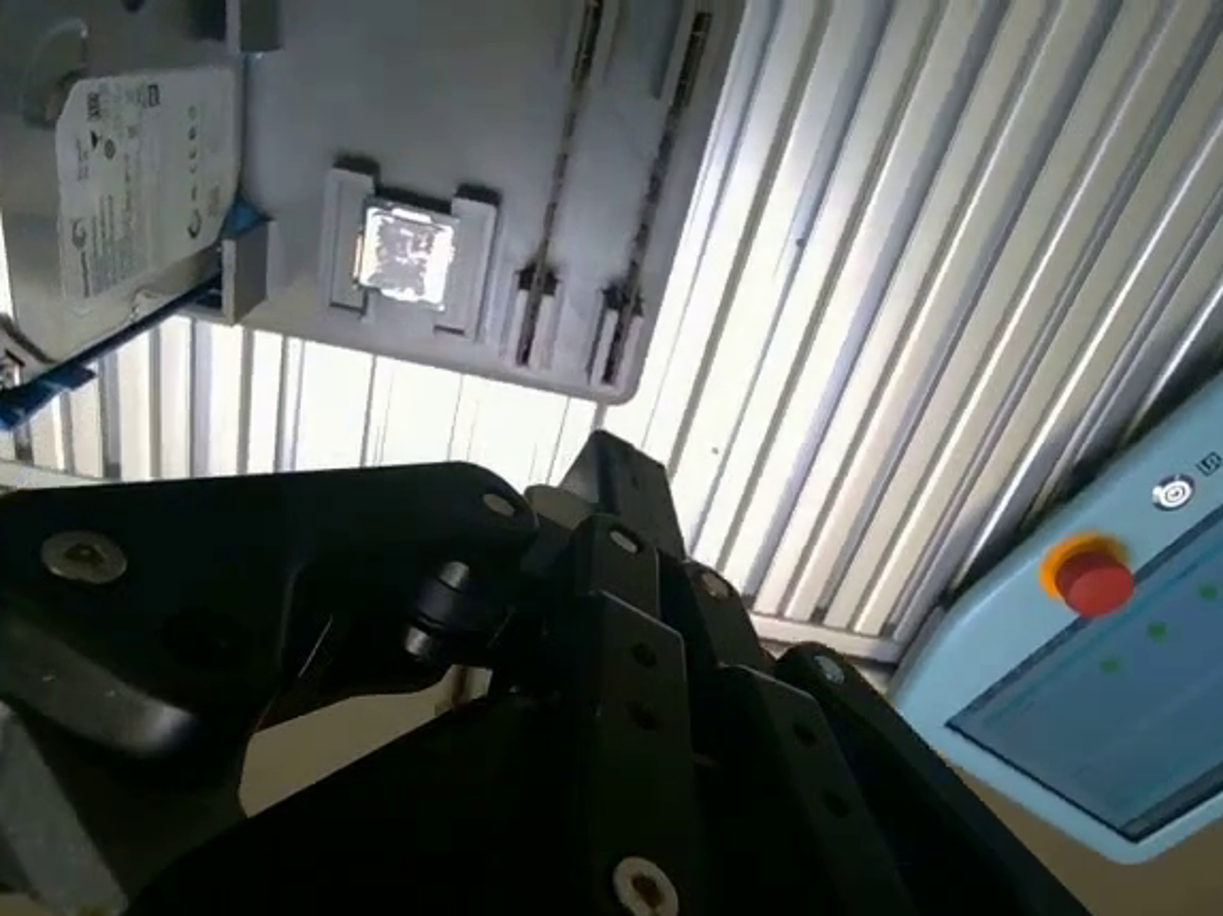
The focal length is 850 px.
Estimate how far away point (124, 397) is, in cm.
37.9
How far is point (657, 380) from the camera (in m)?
0.375
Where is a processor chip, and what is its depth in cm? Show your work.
Pixel: (405, 254)
Edge pixels: (396, 298), (415, 208)
Span in pixels = √((415 − 396)² + (298 − 208)²) = 92 px
Actual span ≈ 3.5 cm
Distance = focal length × actual span / span in pixels = 850 × 3.5 / 92 = 32.3 cm
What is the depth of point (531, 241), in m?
0.335
